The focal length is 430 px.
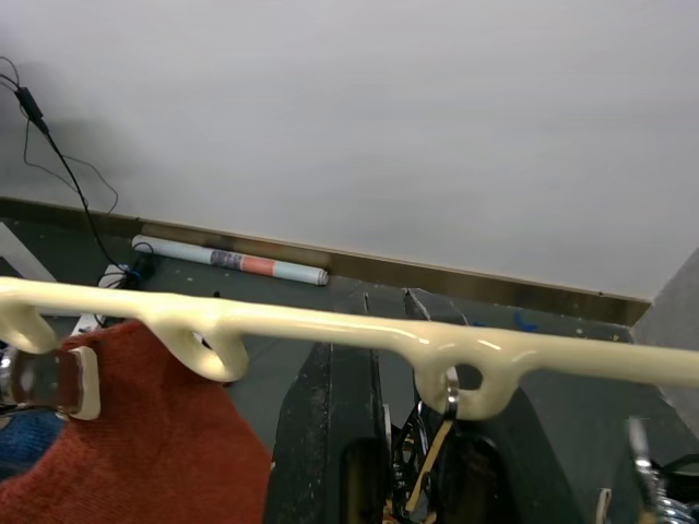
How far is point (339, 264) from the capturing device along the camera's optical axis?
3.501ft

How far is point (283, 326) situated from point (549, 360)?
0.135ft

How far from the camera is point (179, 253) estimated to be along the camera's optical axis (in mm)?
1150

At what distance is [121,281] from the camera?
45.19 inches

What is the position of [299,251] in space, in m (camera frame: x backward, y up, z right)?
(-1.075, 0.028, -0.119)

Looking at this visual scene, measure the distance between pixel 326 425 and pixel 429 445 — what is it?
2.1cm

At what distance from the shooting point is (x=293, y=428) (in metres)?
0.061

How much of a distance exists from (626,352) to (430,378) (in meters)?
0.031

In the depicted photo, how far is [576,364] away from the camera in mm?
65

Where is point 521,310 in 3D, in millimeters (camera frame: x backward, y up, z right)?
(-1003, -113, 412)

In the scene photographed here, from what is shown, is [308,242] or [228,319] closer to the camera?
[228,319]

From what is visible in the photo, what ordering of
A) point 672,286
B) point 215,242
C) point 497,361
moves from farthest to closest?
point 215,242
point 672,286
point 497,361

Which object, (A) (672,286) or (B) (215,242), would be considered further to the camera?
(B) (215,242)

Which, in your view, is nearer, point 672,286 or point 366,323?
point 366,323

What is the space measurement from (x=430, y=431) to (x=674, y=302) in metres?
0.982

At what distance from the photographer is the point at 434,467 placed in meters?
0.071

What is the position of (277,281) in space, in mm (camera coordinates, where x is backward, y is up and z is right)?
(-1081, -47, -175)

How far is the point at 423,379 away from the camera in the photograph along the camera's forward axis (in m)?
0.064

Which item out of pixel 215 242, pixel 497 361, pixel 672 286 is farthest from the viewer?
pixel 215 242

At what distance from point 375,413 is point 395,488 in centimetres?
1.5

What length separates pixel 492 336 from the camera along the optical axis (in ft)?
0.214

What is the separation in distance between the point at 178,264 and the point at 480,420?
118.3 centimetres

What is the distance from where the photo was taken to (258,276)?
109.3 centimetres
